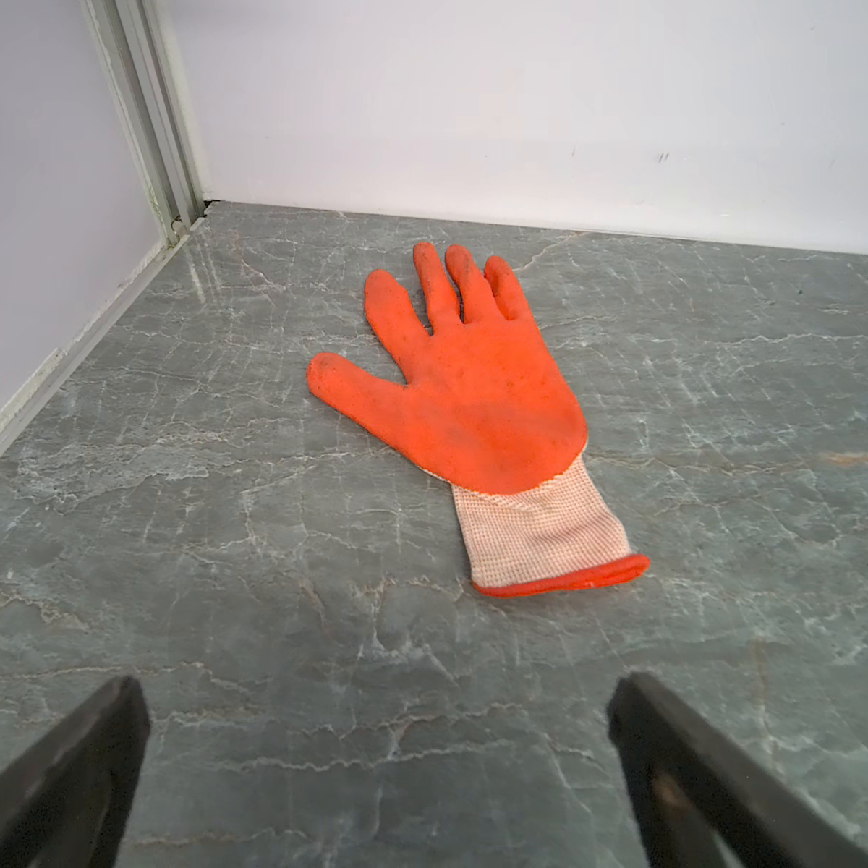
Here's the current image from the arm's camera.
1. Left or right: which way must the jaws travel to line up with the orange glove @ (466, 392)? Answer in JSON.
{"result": "right"}
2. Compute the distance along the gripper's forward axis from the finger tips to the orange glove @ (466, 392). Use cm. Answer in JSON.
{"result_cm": 17.6}
